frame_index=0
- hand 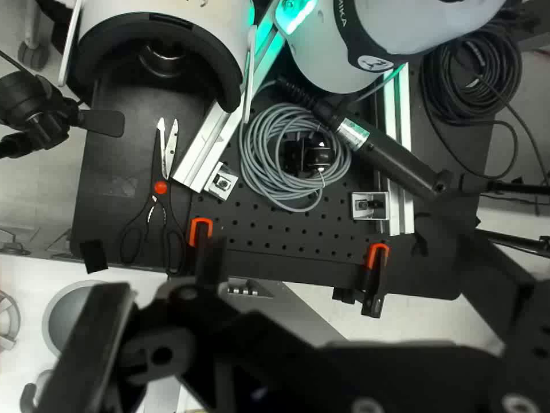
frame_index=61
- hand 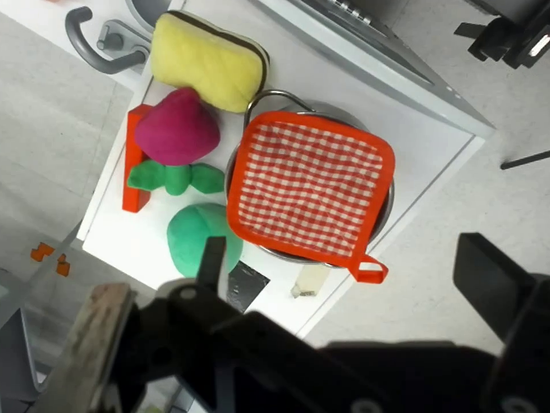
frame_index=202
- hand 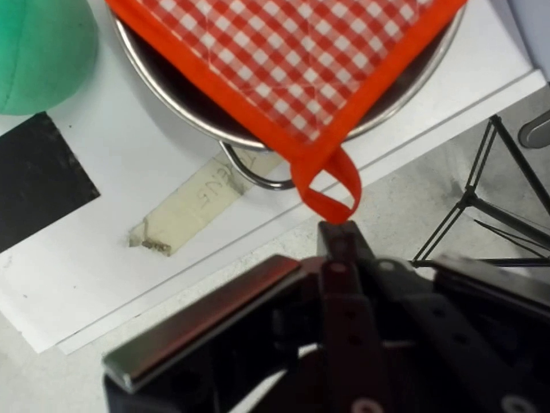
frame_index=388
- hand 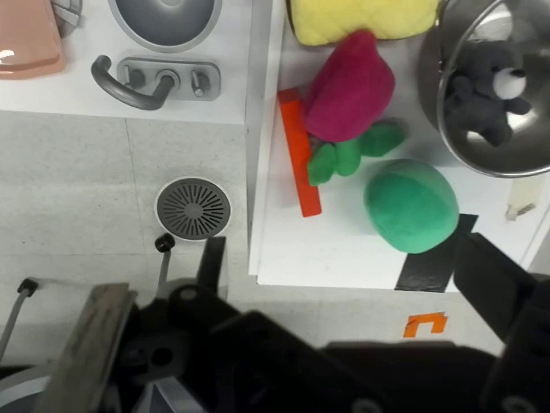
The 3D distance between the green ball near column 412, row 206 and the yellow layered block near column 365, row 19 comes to 12.7 cm.
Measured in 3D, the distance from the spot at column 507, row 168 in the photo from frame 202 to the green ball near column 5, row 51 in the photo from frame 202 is 125.6 cm.
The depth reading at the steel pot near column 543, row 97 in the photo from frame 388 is 29.1 cm.
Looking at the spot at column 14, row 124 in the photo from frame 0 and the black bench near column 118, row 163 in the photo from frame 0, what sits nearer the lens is the spot at column 14, row 124 in the photo from frame 0.
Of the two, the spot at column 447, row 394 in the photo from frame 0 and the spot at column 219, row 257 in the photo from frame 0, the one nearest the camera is the spot at column 447, row 394 in the photo from frame 0.
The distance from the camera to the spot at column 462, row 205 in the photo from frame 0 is 68.4 cm.
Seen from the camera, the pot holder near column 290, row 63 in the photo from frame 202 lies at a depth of 14.5 cm.
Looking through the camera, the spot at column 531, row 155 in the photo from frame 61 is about 110.1 cm away.
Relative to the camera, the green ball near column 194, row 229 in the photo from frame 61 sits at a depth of 34.4 cm.
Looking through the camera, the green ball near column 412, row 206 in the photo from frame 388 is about 29.0 cm away.
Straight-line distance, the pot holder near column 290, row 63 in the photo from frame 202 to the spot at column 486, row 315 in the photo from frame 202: 9.8 cm.
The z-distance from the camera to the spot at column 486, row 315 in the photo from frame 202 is 11.2 cm.
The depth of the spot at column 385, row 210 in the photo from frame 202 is 117.9 cm.
